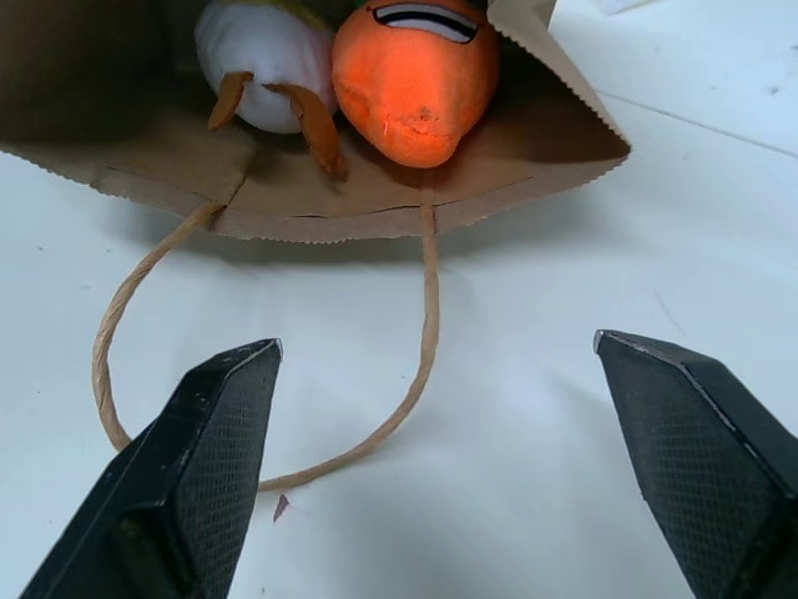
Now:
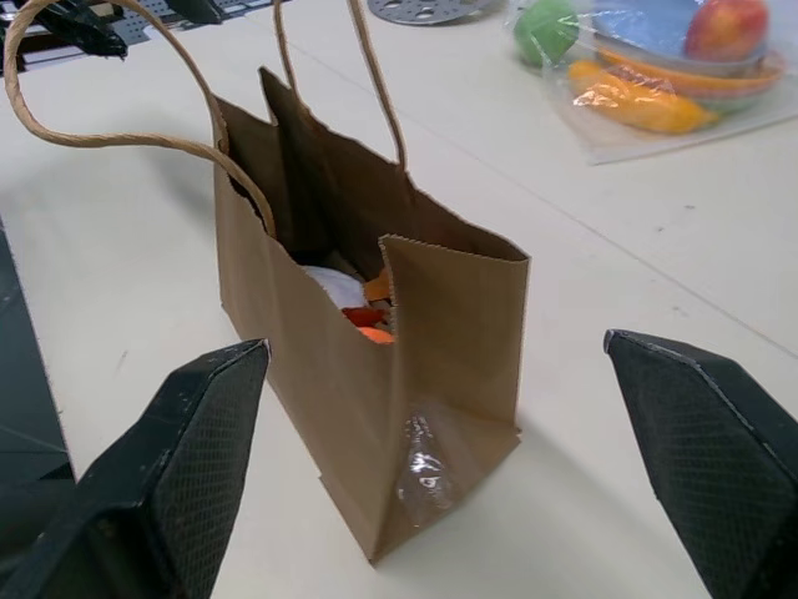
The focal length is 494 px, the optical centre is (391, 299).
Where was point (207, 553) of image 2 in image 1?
on the gripper
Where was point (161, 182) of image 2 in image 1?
out of view
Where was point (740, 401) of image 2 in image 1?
on the gripper
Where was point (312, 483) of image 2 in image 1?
out of view
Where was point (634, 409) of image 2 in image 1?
on the gripper
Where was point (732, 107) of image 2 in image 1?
out of view
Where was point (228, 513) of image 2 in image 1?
on the gripper
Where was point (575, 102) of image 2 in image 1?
out of view
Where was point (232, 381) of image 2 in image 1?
on the gripper
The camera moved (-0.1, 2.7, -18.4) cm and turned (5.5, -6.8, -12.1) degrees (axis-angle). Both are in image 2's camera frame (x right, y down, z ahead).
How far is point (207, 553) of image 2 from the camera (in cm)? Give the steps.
Same point in image 1: it moves with the camera, so can't triangulate
Depth by eye ≈ 7.0 cm
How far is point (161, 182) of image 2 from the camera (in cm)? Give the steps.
Same point in image 1: out of view, so can't triangulate
Depth by eye ≈ 45.7 cm
